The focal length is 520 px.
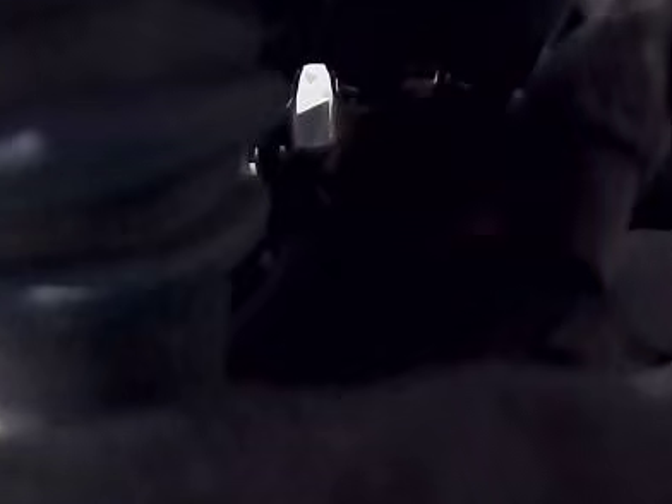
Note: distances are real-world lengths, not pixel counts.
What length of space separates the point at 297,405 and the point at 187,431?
0.041ft

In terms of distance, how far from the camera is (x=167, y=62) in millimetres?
85

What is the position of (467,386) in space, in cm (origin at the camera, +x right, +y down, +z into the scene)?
(1.7, 1.8, 6.8)

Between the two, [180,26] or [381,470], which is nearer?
[381,470]

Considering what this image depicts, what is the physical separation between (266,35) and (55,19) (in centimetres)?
3.5

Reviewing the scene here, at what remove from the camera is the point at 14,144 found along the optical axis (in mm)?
79

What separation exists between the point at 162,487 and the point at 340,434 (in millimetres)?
20

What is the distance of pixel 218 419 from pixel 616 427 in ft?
0.169

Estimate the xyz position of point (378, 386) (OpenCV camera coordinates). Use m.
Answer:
(0.006, 0.019, 0.071)

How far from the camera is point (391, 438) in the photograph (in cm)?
6.0

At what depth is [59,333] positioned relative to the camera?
0.284 ft

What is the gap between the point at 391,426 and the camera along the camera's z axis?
61 millimetres

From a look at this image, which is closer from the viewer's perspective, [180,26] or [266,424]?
[266,424]

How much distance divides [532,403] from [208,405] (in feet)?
0.173

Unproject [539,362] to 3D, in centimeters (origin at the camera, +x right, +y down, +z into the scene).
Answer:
(4.4, 2.4, 11.3)

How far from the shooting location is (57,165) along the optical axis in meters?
0.081

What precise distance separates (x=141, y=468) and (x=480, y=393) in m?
0.043

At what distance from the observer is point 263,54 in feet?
0.319

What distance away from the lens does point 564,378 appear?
0.074 m

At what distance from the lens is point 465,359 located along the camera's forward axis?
10.5cm
